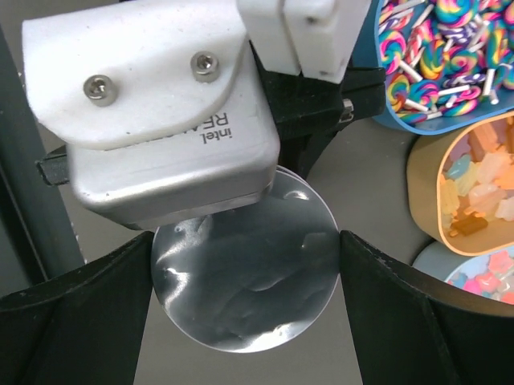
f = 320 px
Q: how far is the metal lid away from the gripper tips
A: 22 millimetres
